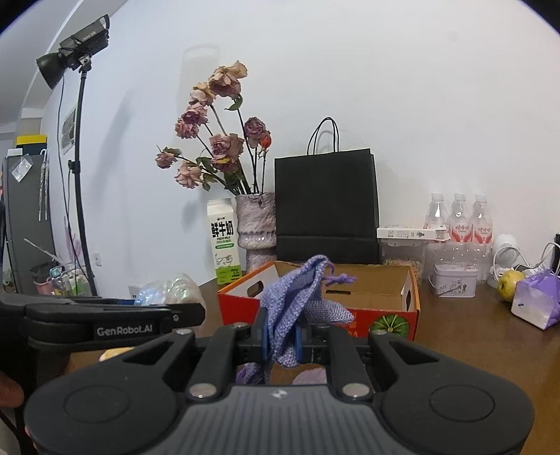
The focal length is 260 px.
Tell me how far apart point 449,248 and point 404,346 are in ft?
1.96

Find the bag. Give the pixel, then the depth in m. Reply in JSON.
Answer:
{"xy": [168, 292], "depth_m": 0.195}

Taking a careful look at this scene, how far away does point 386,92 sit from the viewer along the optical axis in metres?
0.56

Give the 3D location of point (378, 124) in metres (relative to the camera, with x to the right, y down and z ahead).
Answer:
(0.260, -0.340, 0.596)

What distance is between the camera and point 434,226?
51.8cm

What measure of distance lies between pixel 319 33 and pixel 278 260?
71.6 cm

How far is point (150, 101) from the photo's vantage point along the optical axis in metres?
0.93

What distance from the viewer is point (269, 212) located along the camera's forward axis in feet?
2.21

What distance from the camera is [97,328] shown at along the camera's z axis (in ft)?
0.33

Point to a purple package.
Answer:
(537, 303)

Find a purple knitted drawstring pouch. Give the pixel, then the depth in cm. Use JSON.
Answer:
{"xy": [298, 298], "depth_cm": 11.9}

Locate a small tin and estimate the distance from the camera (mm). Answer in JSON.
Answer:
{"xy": [453, 280], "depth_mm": 474}

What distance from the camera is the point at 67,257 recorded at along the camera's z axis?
1.66 m

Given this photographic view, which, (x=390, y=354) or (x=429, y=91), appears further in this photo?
(x=429, y=91)

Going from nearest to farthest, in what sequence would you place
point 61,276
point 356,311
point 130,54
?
point 356,311 < point 130,54 < point 61,276

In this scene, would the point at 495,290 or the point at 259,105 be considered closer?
the point at 495,290

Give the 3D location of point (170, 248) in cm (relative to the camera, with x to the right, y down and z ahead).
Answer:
(-46.6, -1.4, 103.1)

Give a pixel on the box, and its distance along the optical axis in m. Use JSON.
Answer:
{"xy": [238, 303], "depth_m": 0.425}

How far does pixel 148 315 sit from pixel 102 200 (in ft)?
4.92

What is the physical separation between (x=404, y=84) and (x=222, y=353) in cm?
75.1

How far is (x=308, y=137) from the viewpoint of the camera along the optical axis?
27.08 inches

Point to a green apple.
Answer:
(509, 285)

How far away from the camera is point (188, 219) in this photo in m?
0.95
